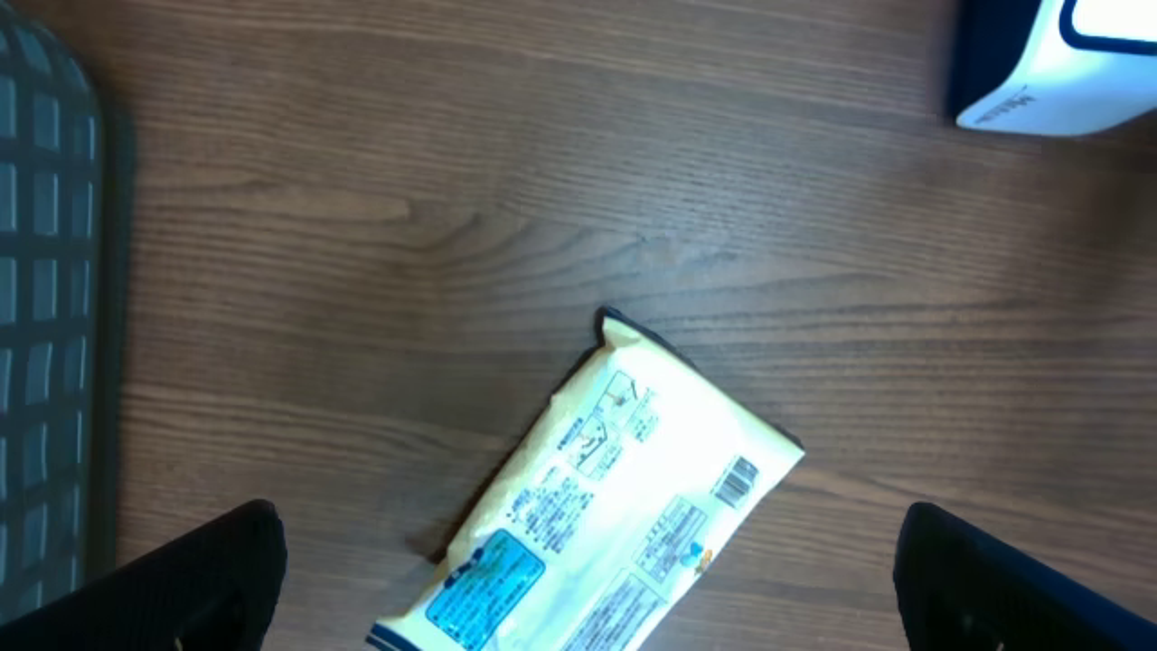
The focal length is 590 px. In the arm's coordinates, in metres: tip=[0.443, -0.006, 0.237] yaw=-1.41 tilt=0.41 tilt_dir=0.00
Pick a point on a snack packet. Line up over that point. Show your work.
Snack packet: pixel (644, 467)
Where the gripper would land: (549, 363)
Error right in the picture ≈ 0.051 m
Error up in the picture ≈ -0.054 m
Picture right, in the arm's axes = (cos(yaw), sin(yaw)) = (cos(-1.41), sin(-1.41)) = (0.160, -0.987)
Picture up, in the arm's axes = (-sin(yaw), cos(yaw)) = (0.987, 0.160)
Move = error right × picture right + error up × picture up = 0.051 × (0.160, -0.987) + (-0.054) × (0.987, 0.160) = (-0.045, -0.059) m
Target = tip + move = (0.443, -0.006) + (-0.045, -0.059) = (0.398, -0.065) m
Length of the move = √((-0.045)² + (-0.059)²) = 0.074 m
Lined up before moving (within 0.02 m)? 0.074 ≥ 0.02, so no
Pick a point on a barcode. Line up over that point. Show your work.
Barcode: pixel (742, 476)
Where the gripper would land: (549, 363)
Error right in the picture ≈ 0.101 m
Error up in the picture ≈ -0.055 m
Picture right, in the arm's axes = (cos(yaw), sin(yaw)) = (cos(-1.41), sin(-1.41)) = (0.160, -0.987)
Picture up, in the arm's axes = (-sin(yaw), cos(yaw)) = (0.987, 0.160)
Move = error right × picture right + error up × picture up = 0.101 × (0.160, -0.987) + (-0.055) × (0.987, 0.160) = (-0.038, -0.108) m
Target = tip + move = (0.443, -0.006) + (-0.038, -0.108) = (0.405, -0.114) m
Length of the move = √((-0.038)² + (-0.108)²) = 0.114 m
Lined up before moving (within 0.02 m)? 0.114 ≥ 0.02, so no
